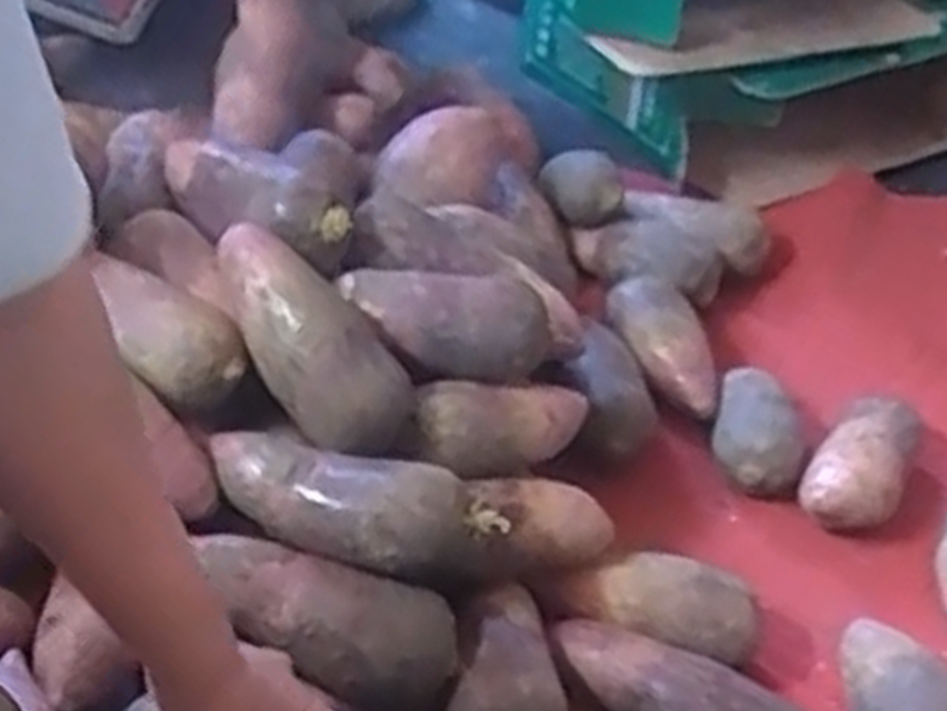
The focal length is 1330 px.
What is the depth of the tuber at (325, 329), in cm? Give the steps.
Edge pixels: (223, 233), (391, 446)
Actual size ~ 17.3 cm
Size in the image = sqrt((391 - 223)**2 + (446 - 233)**2) = 271 px
Distance = focal length * actual size / size in the image = 1330 * 17.3 / 271 = 84.9 cm
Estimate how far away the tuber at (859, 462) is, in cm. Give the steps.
Edge pixels: (897, 398), (831, 530)
Actual size ~ 11.3 cm
Size in the image = sqrt((897 - 831)**2 + (530 - 398)**2) = 148 px
Distance = focal length * actual size / size in the image = 1330 * 11.3 / 148 = 101.5 cm
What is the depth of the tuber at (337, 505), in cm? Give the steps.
Edge pixels: (217, 474), (464, 524)
Actual size ~ 15.4 cm
Size in the image = sqrt((464 - 217)**2 + (524 - 474)**2) = 252 px
Distance = focal length * actual size / size in the image = 1330 * 15.4 / 252 = 81.3 cm
